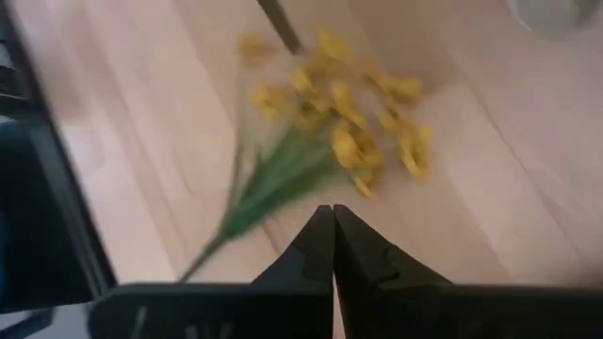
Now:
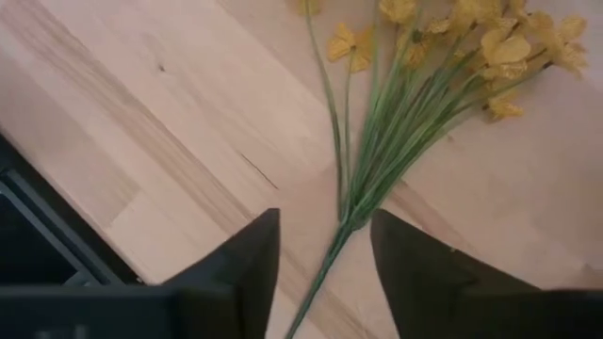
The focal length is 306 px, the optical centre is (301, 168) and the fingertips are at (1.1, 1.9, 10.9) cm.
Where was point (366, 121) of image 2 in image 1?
[260, 160]
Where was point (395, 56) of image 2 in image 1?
[290, 117]
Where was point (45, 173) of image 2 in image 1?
[61, 130]
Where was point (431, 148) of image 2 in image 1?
[302, 197]
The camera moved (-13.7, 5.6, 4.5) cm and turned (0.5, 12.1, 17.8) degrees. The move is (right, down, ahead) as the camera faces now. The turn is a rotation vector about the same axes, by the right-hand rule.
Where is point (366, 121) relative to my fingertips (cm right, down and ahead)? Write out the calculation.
Same point in image 1: (260, 160)
Lens distortion: small
Corrected for the turn = (260, 160) rotated by (-0.5, -12.1, -17.8) degrees = (192, 186)
Parallax in x = 192 - 366 = -174 px
Pixels from centre = 192 - 301 = -109 px
Depth = (focal length * move right - pixels from centre * move ahead) / parallax = (306 * (-13.7) - (-109) * 4.5) / (-174) = (-4192.2 - (-490.5)) / (-174) = -3701.7 / (-174) = 21.3 cm
Right of the camera = (x - centre x) * depth / focal length = (366 - 301) * 21.3 / 306 = 4.5 cm
Down from the camera = (y - centre y) * depth / focal length = (121 - 168) * 21.3 / 306 = -3.3 cm
From the fingertips = (right, down, depth) - fingertips = (4.5, -3.3, 21.3) - (1.1, 1.9, 10.9) = (3.4, -5.2, 10.4) cm
Is that point where the fingertips would close? no
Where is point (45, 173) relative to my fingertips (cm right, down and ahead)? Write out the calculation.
Same point in image 1: (61, 130)
Lens distortion: small
Corrected for the turn = (61, 130) rotated by (-0.5, -12.1, -17.8) degrees = (-65, 228)
Parallax in x = -65 - 45 = -110 px
Pixels from centre = -65 - 301 = -366 px
Depth = (focal length * move right - pixels from centre * move ahead) / parallax = (306 * (-13.7) - (-366) * 4.5) / (-110) = (-4192.2 - (-1647)) / (-110) = -2545.2 / (-110) = 23.1 cm
Right of the camera ≈ -19.6 cm
Down from the camera ≈ 0.4 cm
From the fingertips = (right, down, depth) - fingertips = (-19.6, 0.4, 23.1) - (1.1, 1.9, 10.9) = (-20.7, -1.5, 12.2) cm
Is that point where the fingertips would close? no
